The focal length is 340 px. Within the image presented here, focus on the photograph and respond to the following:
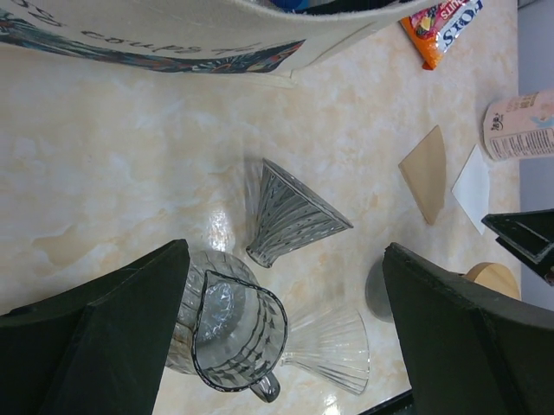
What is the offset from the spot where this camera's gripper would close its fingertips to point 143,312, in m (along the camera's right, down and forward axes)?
(-0.044, 0.013, -0.045)

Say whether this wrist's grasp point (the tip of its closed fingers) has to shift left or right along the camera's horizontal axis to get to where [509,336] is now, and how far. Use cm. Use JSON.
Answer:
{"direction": "right", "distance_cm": 4.3}

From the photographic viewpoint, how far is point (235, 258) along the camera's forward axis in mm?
323

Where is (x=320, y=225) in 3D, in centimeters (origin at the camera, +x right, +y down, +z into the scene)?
(3.4, 1.5, 29.6)

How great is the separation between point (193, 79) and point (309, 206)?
0.165m

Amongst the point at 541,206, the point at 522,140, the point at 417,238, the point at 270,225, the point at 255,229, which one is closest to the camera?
the point at 270,225

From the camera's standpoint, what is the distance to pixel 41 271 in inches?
10.11

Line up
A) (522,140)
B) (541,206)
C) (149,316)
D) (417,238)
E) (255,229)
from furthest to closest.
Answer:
(541,206), (522,140), (417,238), (255,229), (149,316)

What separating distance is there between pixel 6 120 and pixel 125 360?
9.62 inches

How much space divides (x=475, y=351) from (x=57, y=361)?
0.291 ft

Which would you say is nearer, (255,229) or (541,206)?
(255,229)

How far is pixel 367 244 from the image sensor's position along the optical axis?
445mm

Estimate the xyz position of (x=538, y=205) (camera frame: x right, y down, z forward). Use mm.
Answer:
(539, -6, 700)

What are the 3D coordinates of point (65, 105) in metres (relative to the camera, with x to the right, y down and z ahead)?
(-0.171, -0.081, 0.265)

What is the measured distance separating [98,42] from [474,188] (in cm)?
60.8

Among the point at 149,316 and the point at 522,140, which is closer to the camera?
the point at 149,316

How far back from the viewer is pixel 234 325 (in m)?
0.330

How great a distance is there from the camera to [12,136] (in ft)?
0.812

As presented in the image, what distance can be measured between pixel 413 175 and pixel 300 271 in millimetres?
237

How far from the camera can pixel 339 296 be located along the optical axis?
1.375 ft

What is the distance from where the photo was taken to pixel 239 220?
1.136 feet

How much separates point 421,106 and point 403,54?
0.261 feet

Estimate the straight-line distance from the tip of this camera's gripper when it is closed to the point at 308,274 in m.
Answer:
0.253

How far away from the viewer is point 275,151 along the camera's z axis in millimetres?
370

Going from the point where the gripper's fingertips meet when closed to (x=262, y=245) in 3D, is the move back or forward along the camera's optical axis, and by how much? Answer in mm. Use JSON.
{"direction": "forward", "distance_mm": 178}

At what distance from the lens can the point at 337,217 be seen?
292mm

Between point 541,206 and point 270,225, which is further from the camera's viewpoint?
point 541,206
